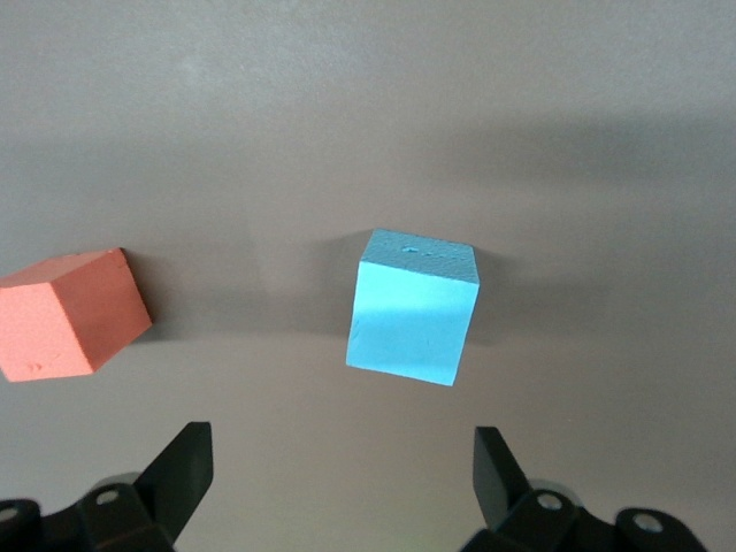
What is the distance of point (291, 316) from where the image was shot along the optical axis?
0.30 metres

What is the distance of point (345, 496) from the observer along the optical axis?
35.8 centimetres

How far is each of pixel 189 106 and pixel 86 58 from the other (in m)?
0.06

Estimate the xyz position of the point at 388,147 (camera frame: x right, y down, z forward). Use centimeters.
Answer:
(0.9, -7.5, 25.1)

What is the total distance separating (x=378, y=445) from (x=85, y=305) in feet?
0.72

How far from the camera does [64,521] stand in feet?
0.34

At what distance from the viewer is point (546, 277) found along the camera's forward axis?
27.0 cm

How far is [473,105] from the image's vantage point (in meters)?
0.24

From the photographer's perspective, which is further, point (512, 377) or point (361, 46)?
point (512, 377)

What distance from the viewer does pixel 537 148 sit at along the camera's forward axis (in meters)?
0.24

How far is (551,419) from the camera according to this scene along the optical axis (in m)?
0.31

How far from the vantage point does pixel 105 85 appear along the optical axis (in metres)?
0.25

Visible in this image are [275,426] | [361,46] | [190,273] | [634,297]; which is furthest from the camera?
[275,426]

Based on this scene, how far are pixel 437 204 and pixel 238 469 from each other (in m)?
0.27

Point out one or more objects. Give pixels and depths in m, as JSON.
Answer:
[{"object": "loose light blue block", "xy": [413, 322], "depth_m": 0.226}]

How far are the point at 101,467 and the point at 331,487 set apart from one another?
0.20 metres

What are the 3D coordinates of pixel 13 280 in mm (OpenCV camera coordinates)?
(-207, 0, 255)

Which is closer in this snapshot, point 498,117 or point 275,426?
point 498,117
